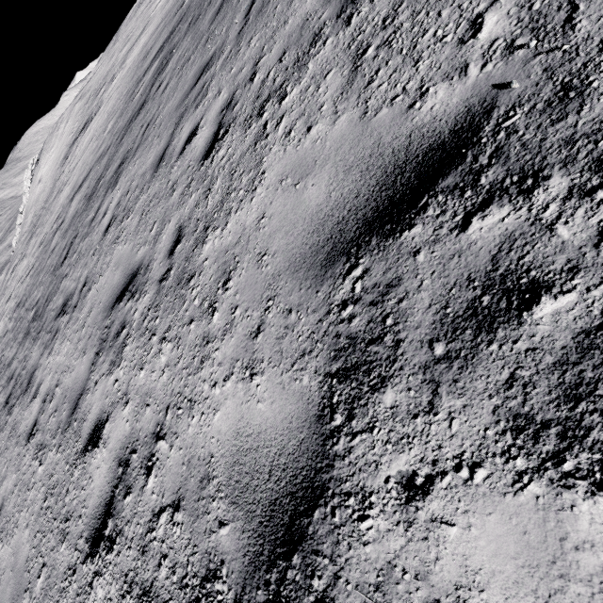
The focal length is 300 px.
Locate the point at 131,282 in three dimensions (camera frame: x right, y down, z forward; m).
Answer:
(-2.38, -0.27, 4.21)

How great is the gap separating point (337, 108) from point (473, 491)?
2.37m

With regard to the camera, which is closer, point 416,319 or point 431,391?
point 431,391

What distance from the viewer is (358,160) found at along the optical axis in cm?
187

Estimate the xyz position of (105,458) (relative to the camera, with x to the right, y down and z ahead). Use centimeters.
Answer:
(-193, 155, 298)

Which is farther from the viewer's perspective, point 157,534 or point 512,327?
point 157,534

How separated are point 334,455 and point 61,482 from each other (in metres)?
4.04

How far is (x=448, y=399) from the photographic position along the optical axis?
112 centimetres

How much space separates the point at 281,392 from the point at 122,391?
241 cm

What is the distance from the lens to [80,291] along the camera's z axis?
6305 millimetres

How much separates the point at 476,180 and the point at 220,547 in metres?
2.25

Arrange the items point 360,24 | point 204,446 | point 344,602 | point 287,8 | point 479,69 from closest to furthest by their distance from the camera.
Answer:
point 344,602
point 479,69
point 204,446
point 360,24
point 287,8

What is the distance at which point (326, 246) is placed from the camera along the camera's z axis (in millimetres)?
1816

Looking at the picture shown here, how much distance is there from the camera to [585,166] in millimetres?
1064

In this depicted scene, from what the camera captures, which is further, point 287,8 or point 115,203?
point 115,203

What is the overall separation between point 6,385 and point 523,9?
43.1 ft

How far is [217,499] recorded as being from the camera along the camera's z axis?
1772 millimetres

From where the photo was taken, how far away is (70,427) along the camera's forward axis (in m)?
4.04

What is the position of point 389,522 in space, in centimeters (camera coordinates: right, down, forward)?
(33, 83, 113)

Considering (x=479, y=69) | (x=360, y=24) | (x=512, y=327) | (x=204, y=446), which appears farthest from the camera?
(x=360, y=24)

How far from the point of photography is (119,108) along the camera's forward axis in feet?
43.1

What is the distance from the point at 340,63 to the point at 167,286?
2624 mm

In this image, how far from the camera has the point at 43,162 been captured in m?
28.1
